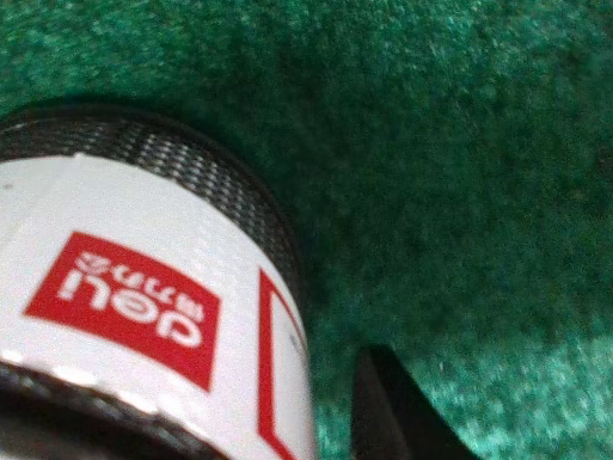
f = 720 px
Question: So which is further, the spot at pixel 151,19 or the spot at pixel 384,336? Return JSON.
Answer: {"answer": "spot at pixel 384,336"}

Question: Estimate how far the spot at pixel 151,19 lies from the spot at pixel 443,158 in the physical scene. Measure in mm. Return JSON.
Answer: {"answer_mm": 65}

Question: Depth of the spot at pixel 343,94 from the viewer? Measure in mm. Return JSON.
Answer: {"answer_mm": 145}

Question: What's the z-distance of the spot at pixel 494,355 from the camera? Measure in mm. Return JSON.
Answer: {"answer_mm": 176}

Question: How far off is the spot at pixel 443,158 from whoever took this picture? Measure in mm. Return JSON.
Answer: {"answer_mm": 152}

